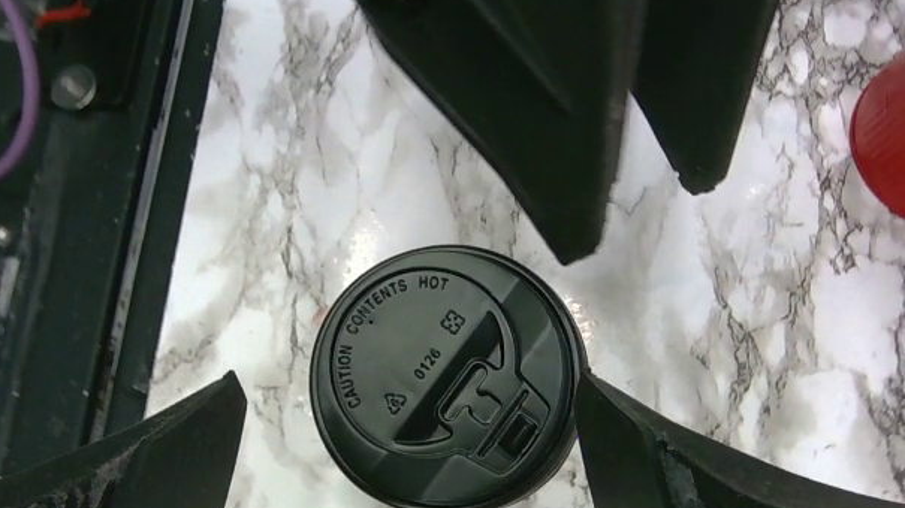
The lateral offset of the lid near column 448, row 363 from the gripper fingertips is 12 millimeters to the right.
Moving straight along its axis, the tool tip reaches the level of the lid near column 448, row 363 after 25 millimeters.
